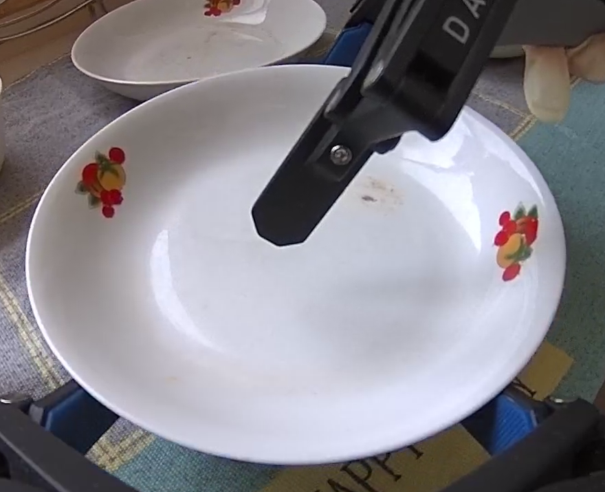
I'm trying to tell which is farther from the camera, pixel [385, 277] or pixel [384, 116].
pixel [385, 277]
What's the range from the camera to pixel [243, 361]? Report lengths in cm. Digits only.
15.3
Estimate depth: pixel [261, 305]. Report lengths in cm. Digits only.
16.9
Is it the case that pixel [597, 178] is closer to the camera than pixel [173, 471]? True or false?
false
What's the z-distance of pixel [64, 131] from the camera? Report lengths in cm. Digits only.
30.1
